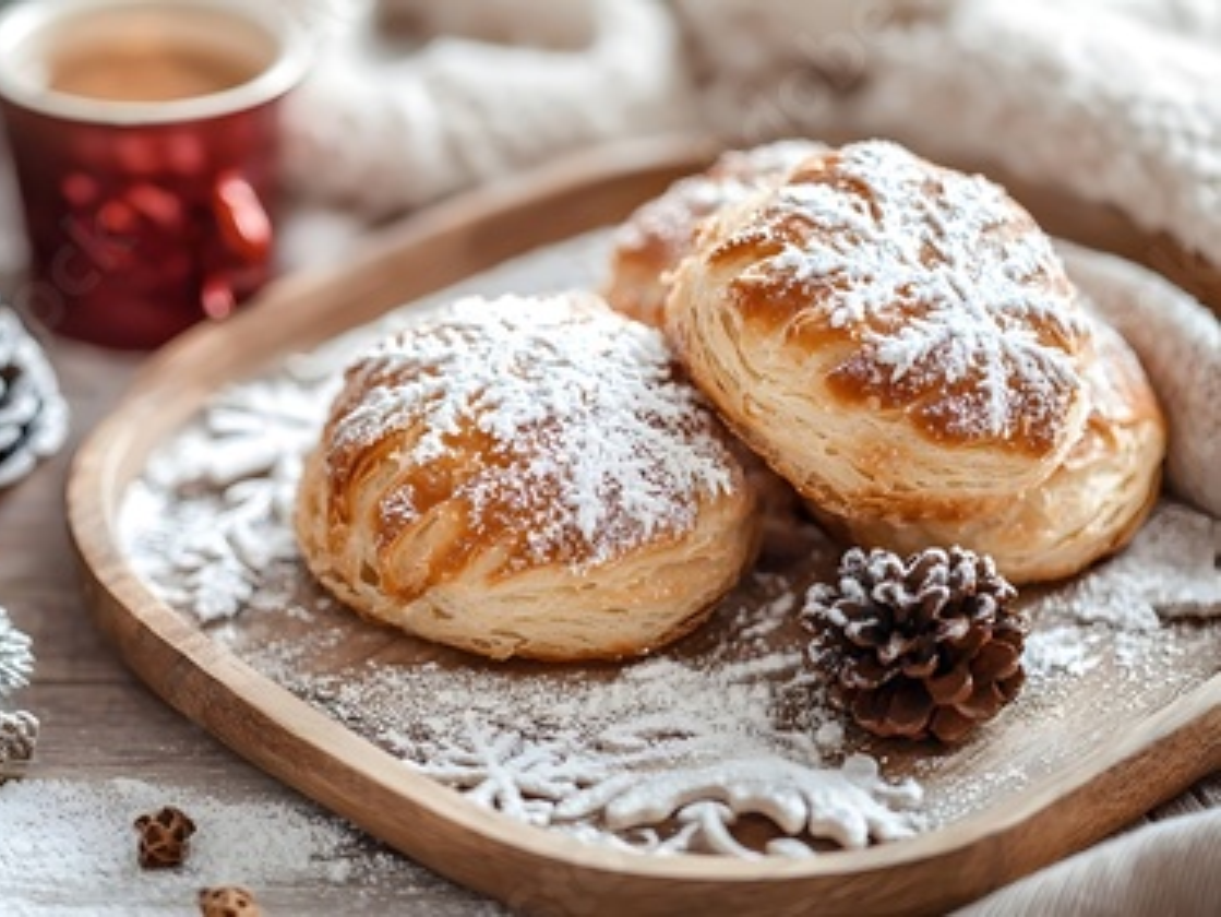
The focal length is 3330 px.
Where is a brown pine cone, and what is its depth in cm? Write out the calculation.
Pixel: (918, 640)
Edge pixels: (803, 617), (1019, 663)
Span in the image = sqrt((1019 - 803)**2 + (663 - 617)**2) = 221 px
Physical span ~ 4.4 cm
Depth = focal length * physical span / span in the image = 3330 * 4.4 / 221 = 66.3 cm
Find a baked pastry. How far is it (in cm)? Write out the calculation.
Pixel: (525, 486)
Edge pixels: (309, 460), (757, 512)
Span in the image = sqrt((757 - 309)**2 + (512 - 460)**2) = 451 px
Physical span ~ 9.2 cm
Depth = focal length * physical span / span in the image = 3330 * 9.2 / 451 = 67.9 cm
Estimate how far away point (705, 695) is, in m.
0.677
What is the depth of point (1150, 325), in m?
0.733
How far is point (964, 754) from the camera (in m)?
0.660
